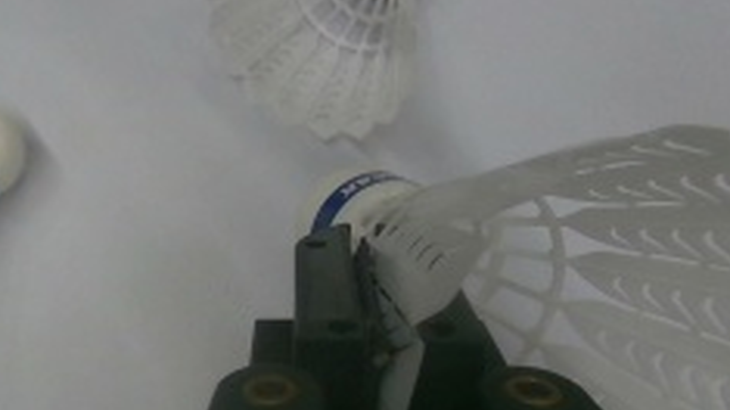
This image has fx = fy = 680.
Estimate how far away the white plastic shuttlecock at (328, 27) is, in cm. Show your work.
True size: about 6.4 cm
Opposite edges: (220, 44), (413, 14)
Apparent size = sqrt((413 - 220)^2 + (44 - 14)^2) = 195 px
Depth = focal length * true size / apparent size = 680 * 6.4 / 195 = 22.3 cm
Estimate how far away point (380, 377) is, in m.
0.085
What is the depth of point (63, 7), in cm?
21.5
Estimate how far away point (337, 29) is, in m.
0.219
